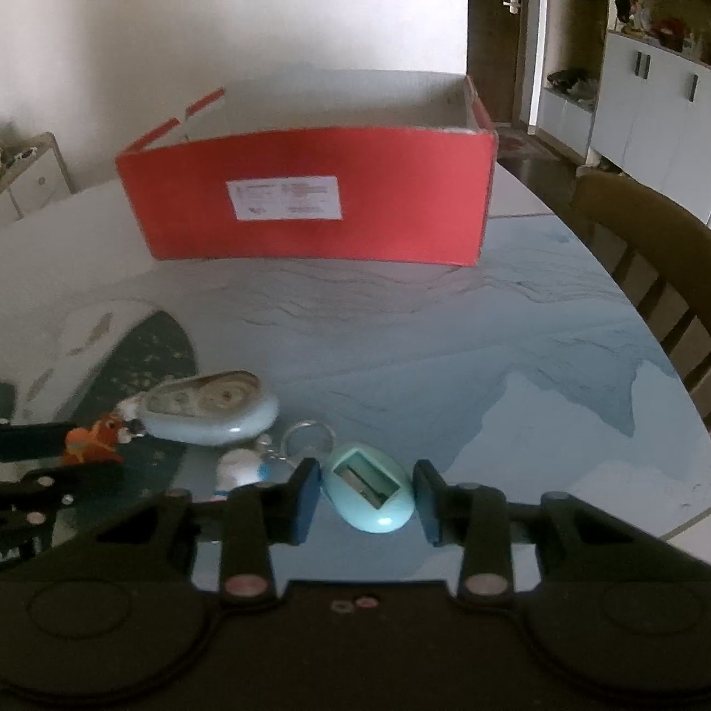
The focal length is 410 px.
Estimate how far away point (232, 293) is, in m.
0.276
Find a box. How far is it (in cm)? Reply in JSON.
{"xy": [308, 161], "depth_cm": 22.5}
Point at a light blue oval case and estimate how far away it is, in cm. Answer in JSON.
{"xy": [366, 484], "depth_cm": 14.4}
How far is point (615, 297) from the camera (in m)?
0.259
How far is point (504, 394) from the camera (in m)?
0.213
